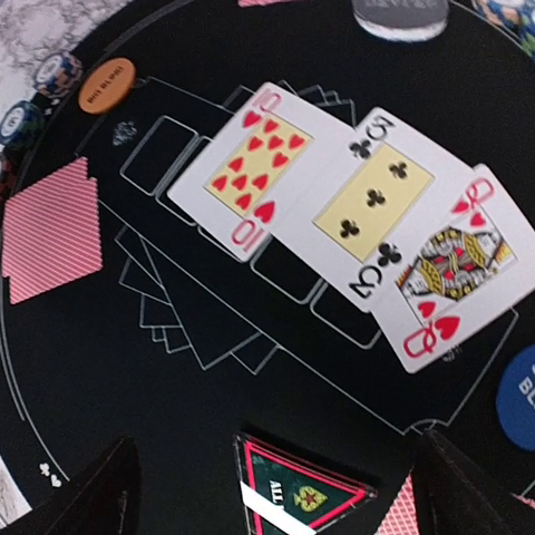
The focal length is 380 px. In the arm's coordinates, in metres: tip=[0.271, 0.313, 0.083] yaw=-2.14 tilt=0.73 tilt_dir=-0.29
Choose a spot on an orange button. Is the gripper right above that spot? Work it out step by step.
Orange button: at (106, 88)
Spot straight below the gripper: (316, 417)
Gap right in the picture ≈ -0.139 m
Gap up in the picture ≈ 0.208 m
Picture right, in the arm's axes = (cos(yaw), sin(yaw)) = (cos(-2.14), sin(-2.14)) = (-0.539, -0.842)
Picture up, in the arm's axes = (-sin(yaw), cos(yaw)) = (0.842, -0.539)
Move = gap right × picture right + gap up × picture up = -0.139 × (-0.539, -0.842) + 0.208 × (0.842, -0.539) = (0.250, 0.005) m
Target = tip + move = (0.271, 0.313) + (0.250, 0.005) = (0.521, 0.318) m
Length of the move = √(0.250² + 0.005²) = 0.250 m
Lined up (within 0.02 m)? 0.250 ≥ 0.02, so no
